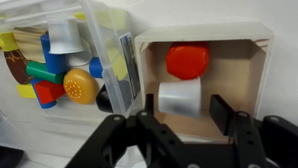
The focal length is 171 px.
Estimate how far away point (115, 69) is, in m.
0.160
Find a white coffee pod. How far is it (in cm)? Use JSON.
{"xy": [179, 98], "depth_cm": 19.9}
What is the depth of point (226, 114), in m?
0.130
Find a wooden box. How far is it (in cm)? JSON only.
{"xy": [202, 31], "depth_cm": 18.7}
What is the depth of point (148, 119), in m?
0.116
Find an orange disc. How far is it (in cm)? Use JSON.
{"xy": [80, 86], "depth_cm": 29.8}
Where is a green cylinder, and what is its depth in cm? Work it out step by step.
Pixel: (44, 71)
Endpoints: (27, 66), (63, 78)
Apparent size = √((63 - 27)² + (78 - 66)²) = 38 px
Actual size ≈ 6.7 cm
Depth = focal length × actual size / apparent size = 171 × 6.7 / 38 = 30.2 cm
